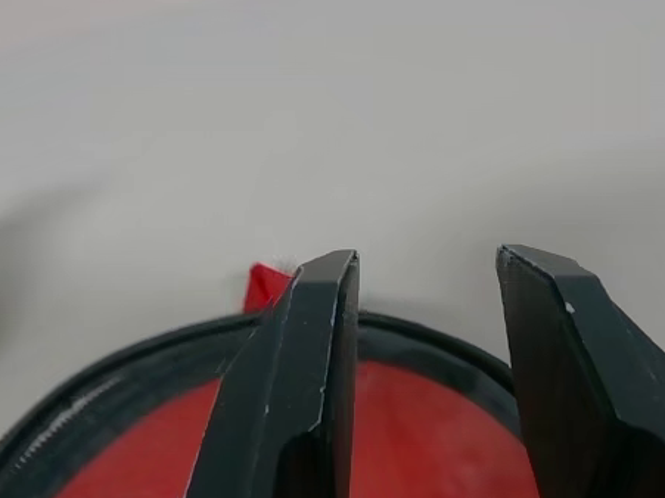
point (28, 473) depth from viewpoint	15.8 cm
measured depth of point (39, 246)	22.0 cm
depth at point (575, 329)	6.9 cm
